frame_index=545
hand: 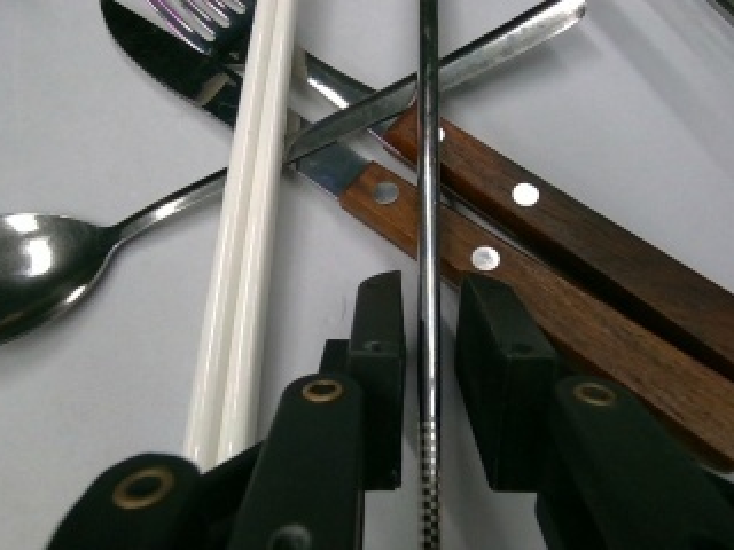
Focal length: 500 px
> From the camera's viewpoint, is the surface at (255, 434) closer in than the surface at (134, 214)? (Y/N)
Y
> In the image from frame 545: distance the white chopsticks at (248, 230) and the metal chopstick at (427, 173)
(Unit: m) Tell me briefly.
Close to 0.042 metres.
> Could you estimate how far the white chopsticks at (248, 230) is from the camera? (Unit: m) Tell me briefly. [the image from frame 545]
0.113 metres, roughly.
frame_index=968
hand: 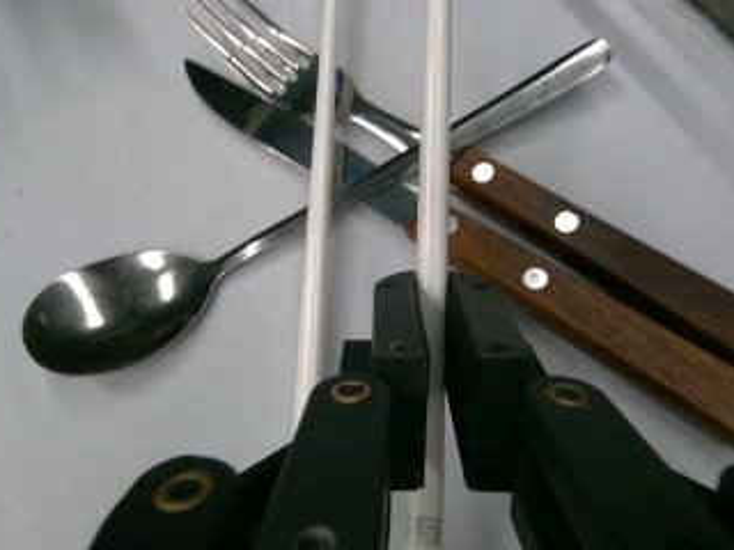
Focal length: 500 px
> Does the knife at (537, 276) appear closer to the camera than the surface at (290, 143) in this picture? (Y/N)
Y
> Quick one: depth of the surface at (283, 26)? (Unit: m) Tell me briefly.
Somewhere near 0.183 metres.
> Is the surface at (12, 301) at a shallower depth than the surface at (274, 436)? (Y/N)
N
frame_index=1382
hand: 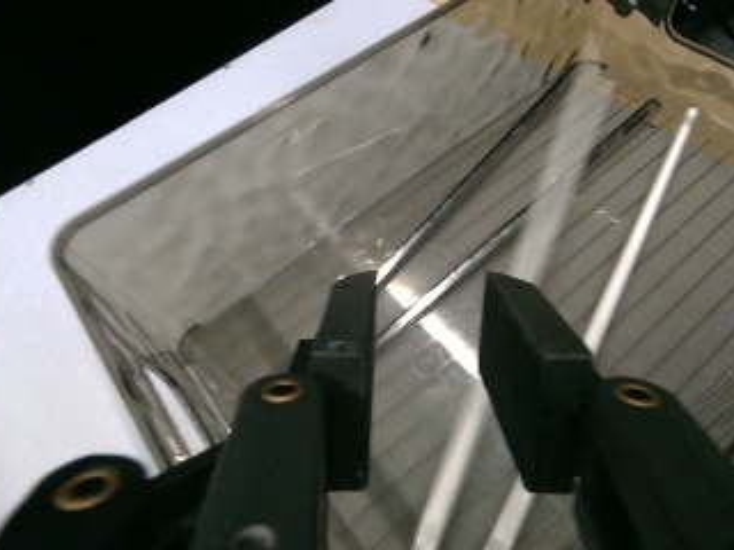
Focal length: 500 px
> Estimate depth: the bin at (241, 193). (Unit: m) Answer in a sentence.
The camera is 0.177 metres from the bin at (241, 193).
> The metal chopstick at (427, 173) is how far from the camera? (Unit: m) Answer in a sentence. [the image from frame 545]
I'd estimate 0.110 metres.
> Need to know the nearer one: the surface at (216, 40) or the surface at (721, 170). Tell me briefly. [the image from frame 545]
Looks like the surface at (721, 170).
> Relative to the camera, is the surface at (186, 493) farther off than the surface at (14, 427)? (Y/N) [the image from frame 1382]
N
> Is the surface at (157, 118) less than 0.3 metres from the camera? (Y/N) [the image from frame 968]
Y
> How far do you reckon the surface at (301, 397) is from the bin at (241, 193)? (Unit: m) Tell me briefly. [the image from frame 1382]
Just about 0.124 metres.
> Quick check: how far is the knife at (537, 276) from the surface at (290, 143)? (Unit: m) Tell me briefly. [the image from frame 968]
Estimated: 0.086 metres.
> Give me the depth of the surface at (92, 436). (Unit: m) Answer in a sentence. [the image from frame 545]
It's about 0.110 metres away.
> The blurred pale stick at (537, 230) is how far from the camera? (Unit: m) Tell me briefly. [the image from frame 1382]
Estimated at 0.212 metres.
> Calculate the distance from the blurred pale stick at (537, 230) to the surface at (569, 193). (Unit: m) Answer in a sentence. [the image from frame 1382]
My estimate is 0.025 metres.
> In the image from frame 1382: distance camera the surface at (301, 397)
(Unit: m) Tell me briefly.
Close to 0.068 metres.
